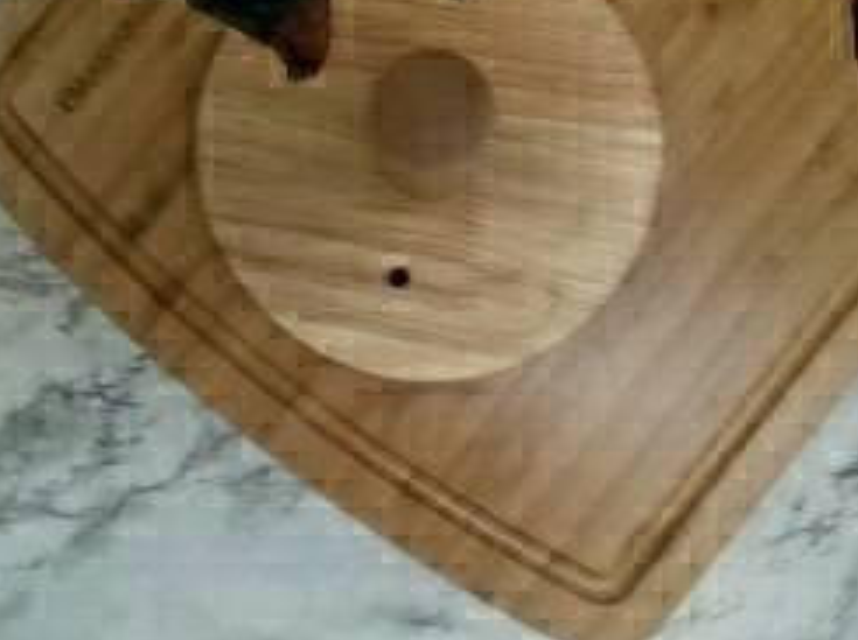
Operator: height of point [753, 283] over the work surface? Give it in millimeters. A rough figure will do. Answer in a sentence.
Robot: Point [753, 283] is 19 mm above the work surface.
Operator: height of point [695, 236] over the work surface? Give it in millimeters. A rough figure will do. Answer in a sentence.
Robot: Measured up from the work surface, point [695, 236] is at 20 mm.
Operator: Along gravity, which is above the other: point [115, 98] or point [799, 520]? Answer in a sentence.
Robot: The one that's higher is point [115, 98].
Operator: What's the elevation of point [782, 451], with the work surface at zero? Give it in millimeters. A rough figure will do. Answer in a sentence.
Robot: Point [782, 451] is 19 mm above the work surface.
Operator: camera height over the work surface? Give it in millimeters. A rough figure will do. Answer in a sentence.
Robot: The lens's height over the work surface is 372 mm.
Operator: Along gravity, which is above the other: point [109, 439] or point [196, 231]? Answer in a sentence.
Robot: The one that's higher is point [196, 231].
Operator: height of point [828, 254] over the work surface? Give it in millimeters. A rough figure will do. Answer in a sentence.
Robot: Point [828, 254] is 19 mm above the work surface.
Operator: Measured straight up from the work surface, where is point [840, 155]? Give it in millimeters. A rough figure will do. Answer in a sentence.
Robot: Measured up from the work surface, point [840, 155] is at 19 mm.
